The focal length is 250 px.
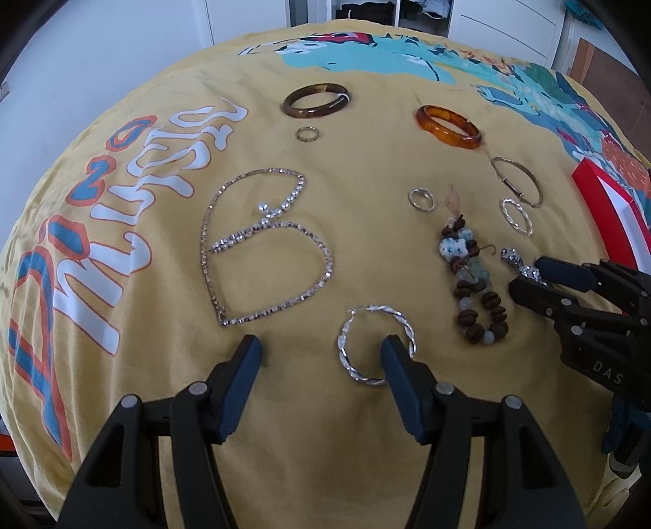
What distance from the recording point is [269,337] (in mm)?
111

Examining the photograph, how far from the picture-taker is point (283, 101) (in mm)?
234

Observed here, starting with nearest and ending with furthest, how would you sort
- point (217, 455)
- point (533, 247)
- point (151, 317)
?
point (217, 455)
point (151, 317)
point (533, 247)

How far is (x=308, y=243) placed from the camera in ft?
0.45

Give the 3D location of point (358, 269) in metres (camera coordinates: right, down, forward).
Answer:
(0.019, -0.003, 0.129)

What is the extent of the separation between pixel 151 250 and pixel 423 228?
0.17 m

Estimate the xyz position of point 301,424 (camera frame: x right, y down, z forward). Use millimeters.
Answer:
(-9, 63, 92)

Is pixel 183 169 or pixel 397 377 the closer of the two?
pixel 397 377

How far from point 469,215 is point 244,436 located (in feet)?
0.62

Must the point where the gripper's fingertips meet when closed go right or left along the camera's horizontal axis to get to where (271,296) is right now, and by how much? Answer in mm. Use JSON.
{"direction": "left", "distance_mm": 25}

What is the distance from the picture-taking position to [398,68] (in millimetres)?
299

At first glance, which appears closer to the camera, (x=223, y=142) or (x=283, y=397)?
(x=283, y=397)

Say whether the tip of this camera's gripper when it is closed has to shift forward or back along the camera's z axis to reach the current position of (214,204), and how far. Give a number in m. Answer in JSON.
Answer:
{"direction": "forward", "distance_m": 0.022}

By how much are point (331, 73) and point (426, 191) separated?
9.94 inches

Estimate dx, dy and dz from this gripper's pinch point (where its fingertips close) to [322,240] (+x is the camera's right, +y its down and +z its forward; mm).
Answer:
(0, -53, 7)

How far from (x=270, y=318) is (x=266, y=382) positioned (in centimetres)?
3.1

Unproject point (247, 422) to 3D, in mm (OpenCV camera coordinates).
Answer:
(-32, 64, 91)

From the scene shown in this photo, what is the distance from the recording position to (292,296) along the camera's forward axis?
0.12 meters

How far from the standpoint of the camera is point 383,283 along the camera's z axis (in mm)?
126

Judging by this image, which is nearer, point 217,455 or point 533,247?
point 217,455

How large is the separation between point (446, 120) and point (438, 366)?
258mm

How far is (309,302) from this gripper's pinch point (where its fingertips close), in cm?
2.4

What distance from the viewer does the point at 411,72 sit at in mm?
293

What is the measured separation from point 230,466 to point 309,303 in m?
0.09

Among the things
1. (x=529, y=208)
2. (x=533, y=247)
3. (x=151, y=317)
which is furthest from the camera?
(x=529, y=208)

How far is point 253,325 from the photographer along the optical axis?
4.49 inches

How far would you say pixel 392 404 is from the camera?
0.10 meters
